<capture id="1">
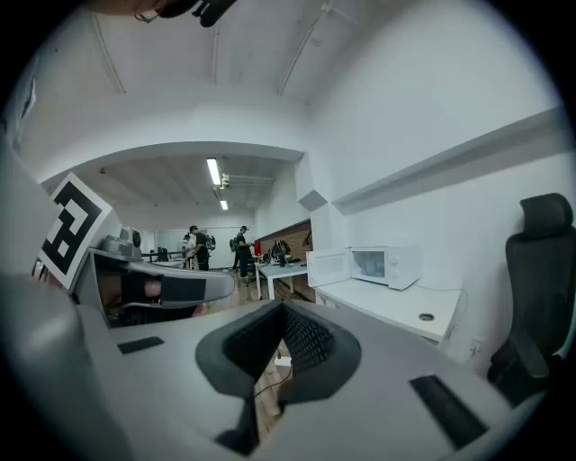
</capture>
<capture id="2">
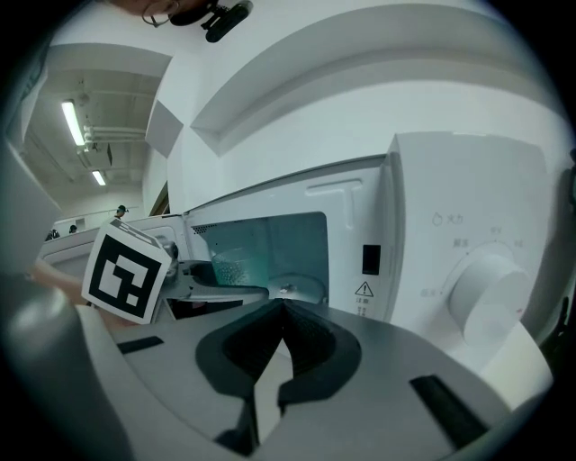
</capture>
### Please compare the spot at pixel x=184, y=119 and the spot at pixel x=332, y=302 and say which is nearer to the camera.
spot at pixel x=332, y=302

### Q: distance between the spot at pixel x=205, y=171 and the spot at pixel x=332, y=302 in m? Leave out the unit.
0.74

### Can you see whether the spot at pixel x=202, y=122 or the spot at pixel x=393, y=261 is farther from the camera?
spot at pixel x=202, y=122

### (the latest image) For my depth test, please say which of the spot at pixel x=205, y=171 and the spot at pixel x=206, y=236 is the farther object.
spot at pixel x=205, y=171

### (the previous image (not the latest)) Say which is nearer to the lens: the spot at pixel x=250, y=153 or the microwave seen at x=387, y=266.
microwave seen at x=387, y=266

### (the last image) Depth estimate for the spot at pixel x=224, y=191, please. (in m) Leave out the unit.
0.64

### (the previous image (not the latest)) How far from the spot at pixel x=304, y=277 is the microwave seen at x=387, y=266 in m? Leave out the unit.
1.79

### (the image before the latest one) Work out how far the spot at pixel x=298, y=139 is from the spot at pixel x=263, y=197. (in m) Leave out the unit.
3.29

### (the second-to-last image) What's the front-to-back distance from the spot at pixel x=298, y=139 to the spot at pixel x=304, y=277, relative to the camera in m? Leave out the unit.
0.84

